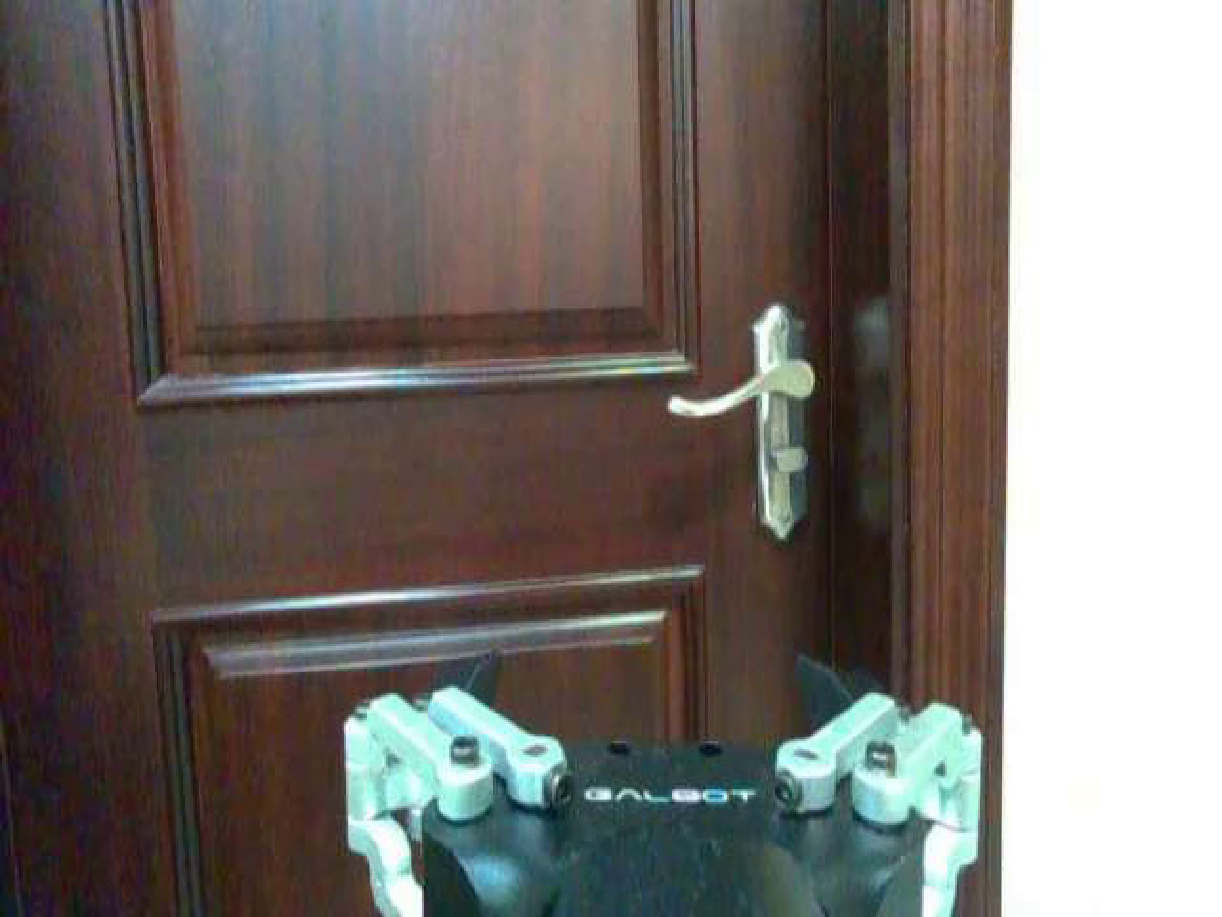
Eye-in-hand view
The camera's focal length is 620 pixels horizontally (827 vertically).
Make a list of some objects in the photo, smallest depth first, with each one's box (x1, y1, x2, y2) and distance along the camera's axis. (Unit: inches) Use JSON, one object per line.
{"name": "silver metal door handle", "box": [668, 304, 815, 541], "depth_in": 19.4}
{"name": "brown wooden door", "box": [0, 0, 829, 915], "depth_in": 20.0}

